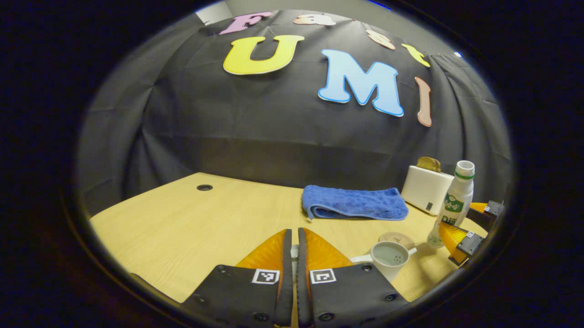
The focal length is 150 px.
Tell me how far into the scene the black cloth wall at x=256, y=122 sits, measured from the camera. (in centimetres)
around 52 centimetres
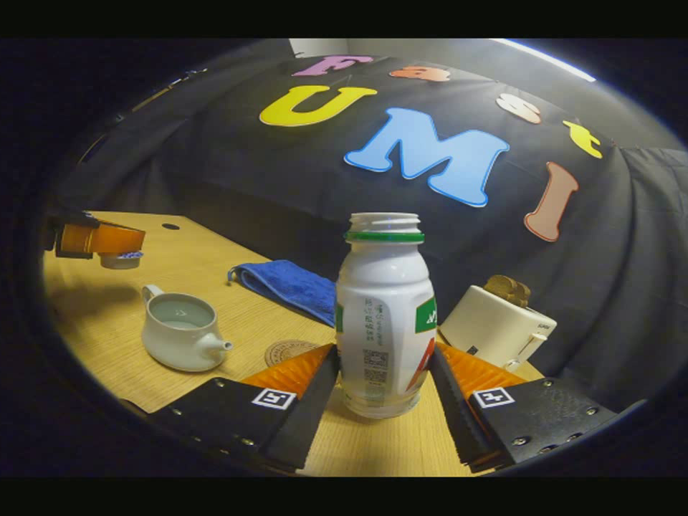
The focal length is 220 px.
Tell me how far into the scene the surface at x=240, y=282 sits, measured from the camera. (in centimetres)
around 38 centimetres
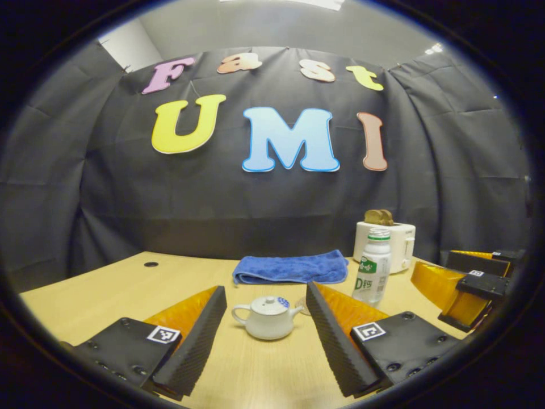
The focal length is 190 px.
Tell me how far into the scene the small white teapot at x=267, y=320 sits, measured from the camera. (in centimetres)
around 23 centimetres
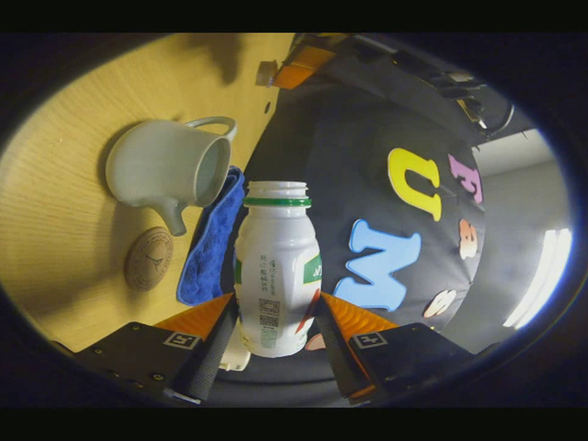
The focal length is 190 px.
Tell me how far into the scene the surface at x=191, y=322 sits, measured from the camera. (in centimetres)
around 8 centimetres
